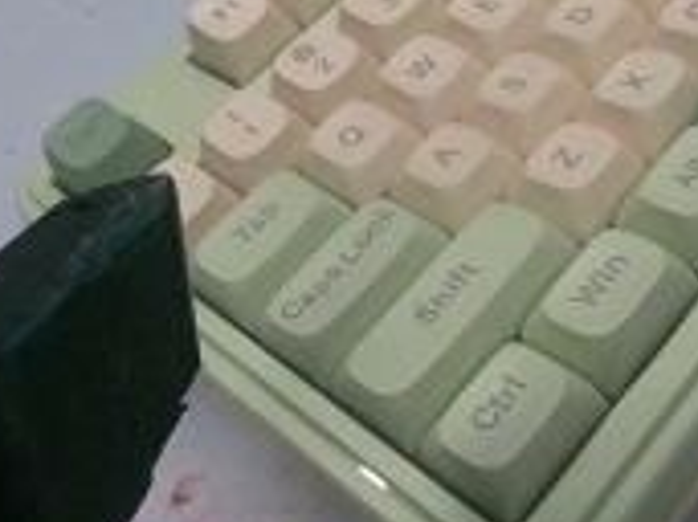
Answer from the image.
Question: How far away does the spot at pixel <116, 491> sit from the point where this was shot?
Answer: Approximately 8.7 centimetres.

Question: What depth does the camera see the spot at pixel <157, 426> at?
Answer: That's 9.7 centimetres.

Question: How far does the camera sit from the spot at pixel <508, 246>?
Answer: Somewhere near 13.3 centimetres.

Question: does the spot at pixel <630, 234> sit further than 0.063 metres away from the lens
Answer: Yes

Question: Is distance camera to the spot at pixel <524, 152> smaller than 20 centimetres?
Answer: Yes

